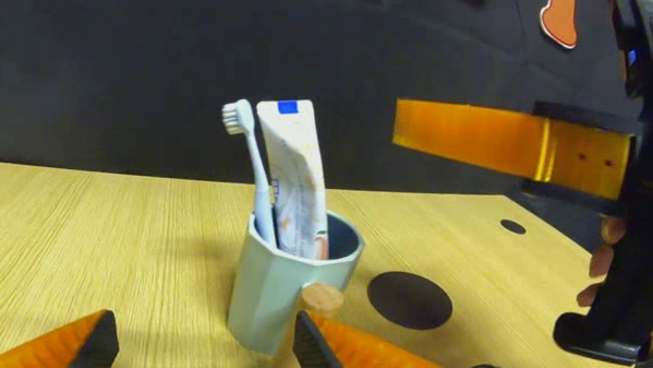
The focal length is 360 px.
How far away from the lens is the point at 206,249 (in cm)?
30.1

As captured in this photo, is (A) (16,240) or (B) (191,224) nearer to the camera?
(A) (16,240)

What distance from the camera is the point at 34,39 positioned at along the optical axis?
0.240 m

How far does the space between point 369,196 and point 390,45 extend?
22.5 centimetres

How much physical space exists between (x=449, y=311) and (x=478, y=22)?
404mm

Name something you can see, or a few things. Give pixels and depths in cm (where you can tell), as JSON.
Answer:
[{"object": "toothbrush", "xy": [263, 204], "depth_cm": 19.2}, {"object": "toothpaste", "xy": [295, 175]}, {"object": "desk", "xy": [26, 257], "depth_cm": 20.6}, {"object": "coaster", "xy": [410, 300], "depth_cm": 30.0}, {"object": "cup", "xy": [285, 286], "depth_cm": 18.2}]

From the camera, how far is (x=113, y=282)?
0.737 feet

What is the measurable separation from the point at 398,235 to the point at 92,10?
440 millimetres

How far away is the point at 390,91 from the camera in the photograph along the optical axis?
1.371 ft

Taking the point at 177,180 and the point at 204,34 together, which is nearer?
the point at 204,34

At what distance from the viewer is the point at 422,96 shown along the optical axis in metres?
0.442

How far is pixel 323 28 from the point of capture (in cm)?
34.6

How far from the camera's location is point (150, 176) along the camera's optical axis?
38.8 cm

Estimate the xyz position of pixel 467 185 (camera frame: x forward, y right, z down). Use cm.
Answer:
(57.0, 24.7, 0.5)

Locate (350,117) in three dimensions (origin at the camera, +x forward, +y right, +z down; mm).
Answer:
(417, 32, -89)

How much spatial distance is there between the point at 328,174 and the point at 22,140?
1.294 ft

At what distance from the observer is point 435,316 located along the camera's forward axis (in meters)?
0.287

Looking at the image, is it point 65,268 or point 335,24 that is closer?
point 65,268
